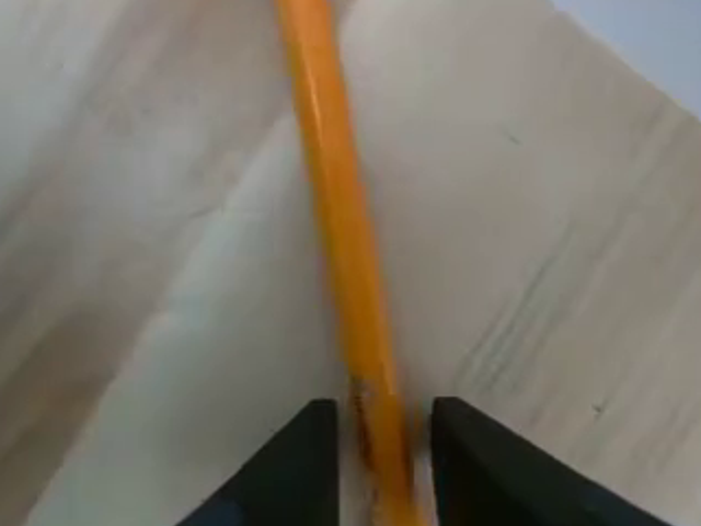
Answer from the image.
How far off is the orange pencil at [342, 281] from whoever took this picture?
=> Roughly 0.100 meters
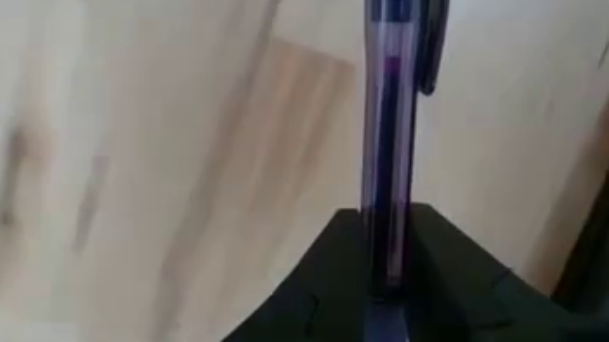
How far off is the thin dark-blue pen at [396, 32] from whoever took this picture?
=> Roughly 0.093 meters
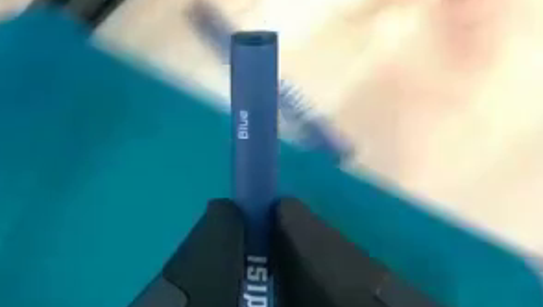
How far off is point [172, 206] from whoever took this picture?
=> Roughly 0.232 meters
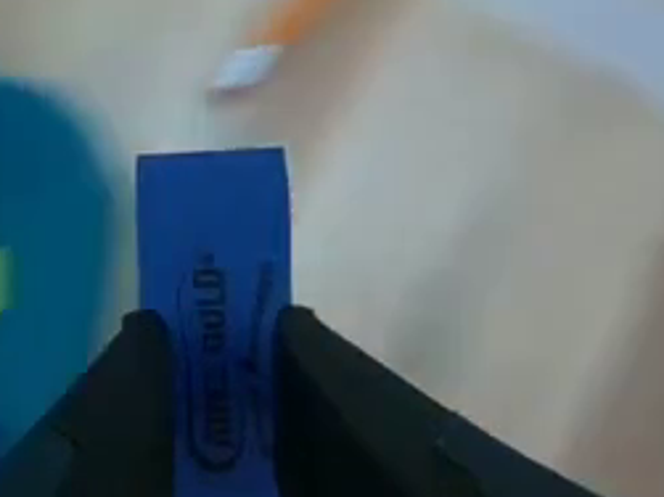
How far off is point [242, 173] from whoever took this picture?
=> Roughly 0.105 meters
